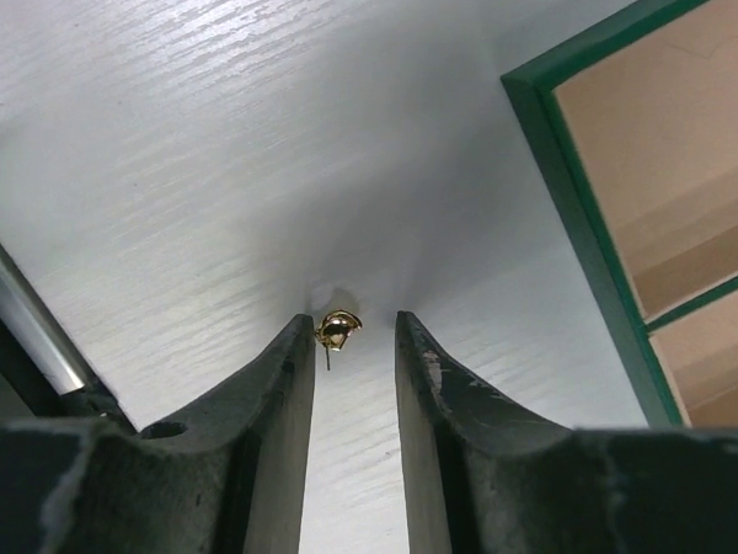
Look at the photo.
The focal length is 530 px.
**Question:** I'm trying to figure out the layout here. Is the tiny gold earring near 341,323 on the left or the right of the green jewelry box near 693,111 in the photo? Answer in JSON.
**Answer:** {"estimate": "left"}

**Question:** To land on the tiny gold earring near 341,323, should the green jewelry box near 693,111 move up or down on screen? Answer in JSON.
**Answer:** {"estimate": "down"}

